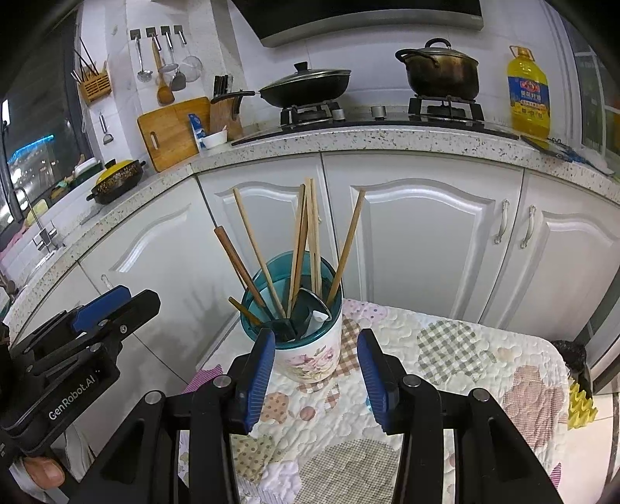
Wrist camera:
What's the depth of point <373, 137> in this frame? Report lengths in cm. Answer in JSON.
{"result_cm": 38.7}
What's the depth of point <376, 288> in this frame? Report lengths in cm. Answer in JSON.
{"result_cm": 68.2}
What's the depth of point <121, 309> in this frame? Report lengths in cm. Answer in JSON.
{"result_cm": 10.9}
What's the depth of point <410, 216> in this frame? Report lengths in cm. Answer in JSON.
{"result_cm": 48.9}
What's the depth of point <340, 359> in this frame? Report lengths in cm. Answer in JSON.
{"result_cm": 33.0}
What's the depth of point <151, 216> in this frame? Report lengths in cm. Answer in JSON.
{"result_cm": 56.4}
